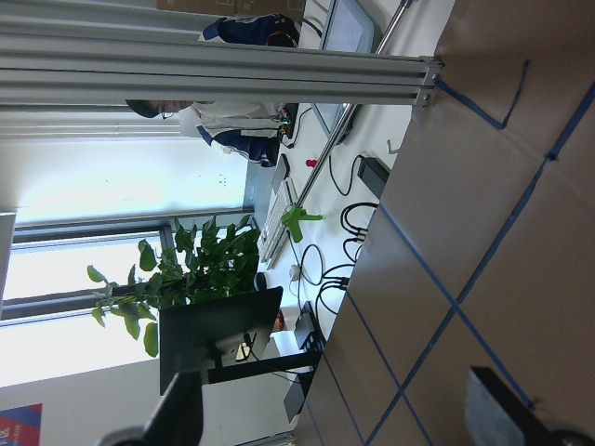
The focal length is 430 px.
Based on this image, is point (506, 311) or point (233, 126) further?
point (233, 126)

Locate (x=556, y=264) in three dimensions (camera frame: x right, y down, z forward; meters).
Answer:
(0.277, 0.045, 0.466)

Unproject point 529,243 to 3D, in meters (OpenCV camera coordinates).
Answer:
(0.264, 0.024, 0.496)

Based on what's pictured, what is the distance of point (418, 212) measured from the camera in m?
0.676

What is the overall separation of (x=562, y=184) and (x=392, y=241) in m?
0.330

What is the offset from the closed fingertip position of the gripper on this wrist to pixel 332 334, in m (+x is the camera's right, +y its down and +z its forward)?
(0.066, 0.207, 0.861)

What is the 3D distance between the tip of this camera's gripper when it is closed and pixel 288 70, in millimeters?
433

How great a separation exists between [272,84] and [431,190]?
28.5 cm

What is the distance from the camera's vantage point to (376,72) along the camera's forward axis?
1.849 ft

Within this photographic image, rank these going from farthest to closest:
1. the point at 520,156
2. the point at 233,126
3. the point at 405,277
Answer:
the point at 233,126
the point at 405,277
the point at 520,156

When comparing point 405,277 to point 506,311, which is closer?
point 506,311

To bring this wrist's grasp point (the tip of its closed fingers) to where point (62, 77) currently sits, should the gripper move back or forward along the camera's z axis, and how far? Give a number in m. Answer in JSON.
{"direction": "forward", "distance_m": 0.282}

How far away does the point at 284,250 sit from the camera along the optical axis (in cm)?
150.3

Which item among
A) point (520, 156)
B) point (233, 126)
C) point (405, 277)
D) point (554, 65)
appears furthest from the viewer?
point (233, 126)

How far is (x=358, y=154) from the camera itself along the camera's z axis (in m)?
0.978

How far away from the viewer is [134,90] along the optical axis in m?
0.475

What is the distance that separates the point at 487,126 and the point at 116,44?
43.6cm

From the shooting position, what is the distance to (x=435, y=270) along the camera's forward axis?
0.654 metres

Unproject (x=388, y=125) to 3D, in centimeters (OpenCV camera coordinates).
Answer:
(17.6, -19.3, 86.0)

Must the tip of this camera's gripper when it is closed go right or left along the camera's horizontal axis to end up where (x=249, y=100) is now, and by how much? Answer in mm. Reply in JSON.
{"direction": "left", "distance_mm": 72}

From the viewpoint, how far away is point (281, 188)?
139.1 centimetres

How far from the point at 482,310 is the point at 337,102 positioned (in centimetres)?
33.6

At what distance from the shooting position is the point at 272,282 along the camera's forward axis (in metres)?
1.647

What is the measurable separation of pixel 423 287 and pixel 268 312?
0.581 metres

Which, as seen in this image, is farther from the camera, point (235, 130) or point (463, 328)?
point (235, 130)

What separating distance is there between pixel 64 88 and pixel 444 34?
0.477m

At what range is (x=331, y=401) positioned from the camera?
1065mm
